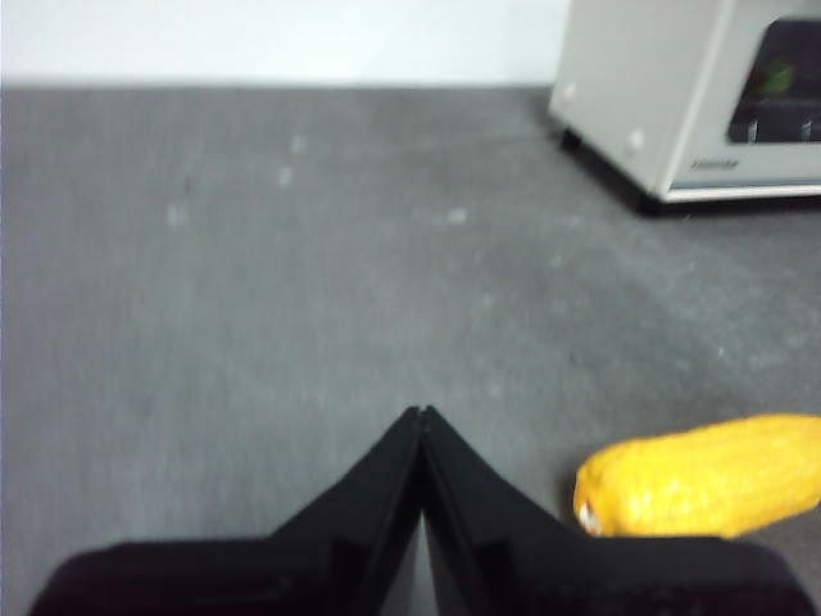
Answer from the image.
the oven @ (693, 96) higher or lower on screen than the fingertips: higher
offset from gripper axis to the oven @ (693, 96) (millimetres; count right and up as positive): (+186, +67)
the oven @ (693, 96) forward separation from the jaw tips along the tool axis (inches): 13
